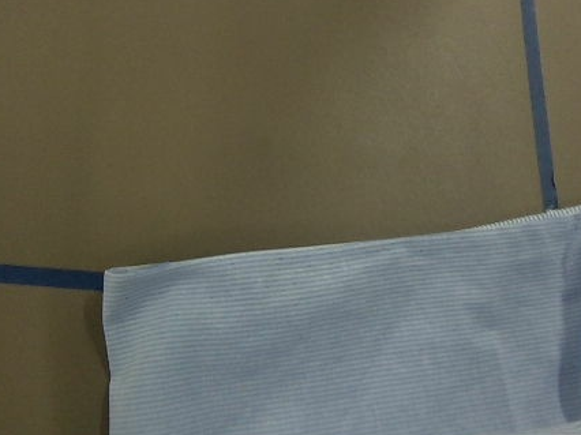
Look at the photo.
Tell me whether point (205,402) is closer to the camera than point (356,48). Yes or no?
Yes

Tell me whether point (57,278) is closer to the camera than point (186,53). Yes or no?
Yes

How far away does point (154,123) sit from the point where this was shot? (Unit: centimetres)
36.2

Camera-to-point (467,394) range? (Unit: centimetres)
34.7

